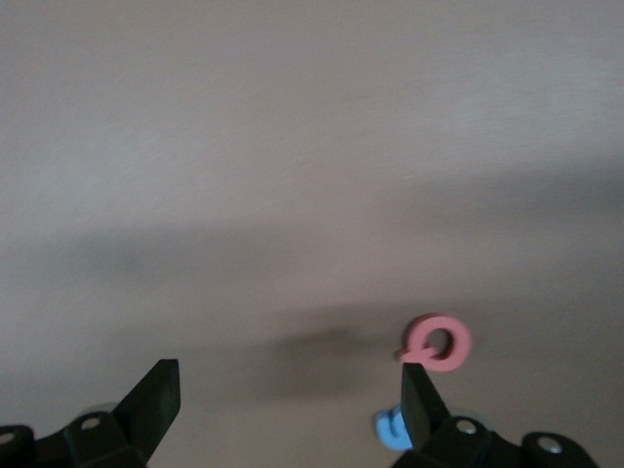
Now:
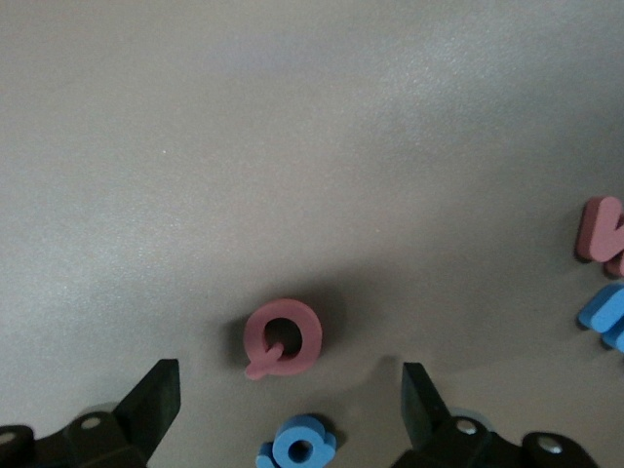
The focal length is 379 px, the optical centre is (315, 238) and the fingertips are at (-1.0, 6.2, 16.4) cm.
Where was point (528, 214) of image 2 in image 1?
out of view
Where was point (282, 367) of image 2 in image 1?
[432, 363]
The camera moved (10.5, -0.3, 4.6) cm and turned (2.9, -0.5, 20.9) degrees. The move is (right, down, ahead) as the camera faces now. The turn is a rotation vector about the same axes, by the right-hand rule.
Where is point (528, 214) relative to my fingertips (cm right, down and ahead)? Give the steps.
Match in image 1: out of view, so can't triangulate
Depth: about 15.3 cm
Right of the camera = (x - centre x) * depth / focal length = (528 - 315) * 15.3 / 379 = 8.6 cm
Down from the camera = (y - centre y) * depth / focal length = (214 - 238) * 15.3 / 379 = -1.0 cm
From the fingertips = (right, down, depth) - fingertips = (8.6, -1.0, 15.3) - (-1.0, 6.2, 16.4) = (9.6, -7.2, -1.1) cm
If I closed now, would that point be between the fingertips? no
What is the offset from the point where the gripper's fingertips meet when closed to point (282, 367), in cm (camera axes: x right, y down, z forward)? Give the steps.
Match in image 1: (432, 363)
Lens distortion: small
With the camera's turn undone = (432, 363) rotated by (-2.9, 0.5, -20.9) degrees = (478, 333)
Shift in x = 478 - 282 = 196 px
Pixels from centre = 478 - 315 = 163 px
Depth = (focal length * move right - pixels from centre * move ahead) / shift = (379 * 10.5 - 163 * 4.6) / 196 = (3979.5 - 749.8) / 196 = 3229.7 / 196 = 16.5 cm
Right of the camera = (x - centre x) * depth / focal length = (282 - 315) * 16.5 / 379 = -1.4 cm
Down from the camera = (y - centre y) * depth / focal length = (367 - 238) * 16.5 / 379 = 5.6 cm
From the fingertips = (right, down, depth) - fingertips = (-1.4, 5.6, 16.5) - (-1.0, 6.2, 16.4) = (-0.4, -0.6, 0.1) cm
If I closed now, would that point be between the fingertips? yes
